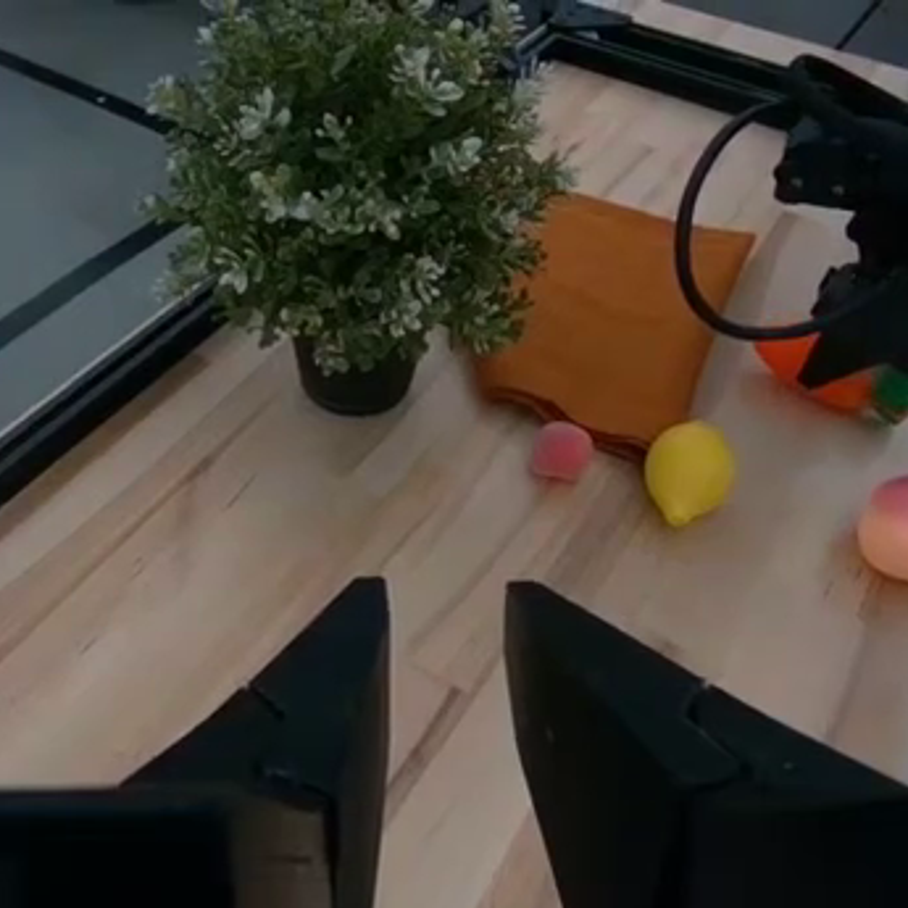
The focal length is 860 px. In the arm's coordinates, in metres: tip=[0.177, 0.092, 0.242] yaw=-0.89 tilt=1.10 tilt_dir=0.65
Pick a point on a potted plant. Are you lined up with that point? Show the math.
Potted plant: at (361, 182)
Going straight down, the gripper lands: below the image
Error right in the image ≈ -0.010 m
Error up in the image ≈ 0.261 m
Image right, in the arm's axes = (cos(yaw), sin(yaw)) = (cos(-0.89), sin(-0.89)) = (0.629, -0.777)
Image up, in the arm's axes = (-sin(yaw), cos(yaw)) = (0.777, 0.629)
Move = error right * image right + error up * image up = -0.010 * (0.629, -0.777) + 0.261 * (0.777, 0.629) = (0.197, 0.172) m
Goal = tip + move = (0.177, 0.092) + (0.197, 0.172) = (0.374, 0.264) m
Length of the move = sqrt(0.197^2 + 0.172^2) = 0.262 m
Lined up (within 0.02 m)? 0.262 >= 0.02, so no
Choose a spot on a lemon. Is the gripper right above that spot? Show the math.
Lemon: at (690, 459)
Going straight down, the gripper lands: below the image
Error right in the image ≈ 0.159 m
Error up in the image ≈ 0.236 m
Image right, in the arm's axes = (cos(yaw), sin(yaw)) = (cos(-0.89), sin(-0.89)) = (0.629, -0.777)
Image up, in the arm's axes = (-sin(yaw), cos(yaw)) = (0.777, 0.629)
Move = error right * image right + error up * image up = 0.159 * (0.629, -0.777) + 0.236 * (0.777, 0.629) = (0.283, 0.025) m
Goal = tip + move = (0.177, 0.092) + (0.283, 0.025) = (0.460, 0.117) m
Length of the move = sqrt(0.283^2 + 0.025^2) = 0.284 m
Lined up (within 0.02 m)? 0.284 >= 0.02, so no
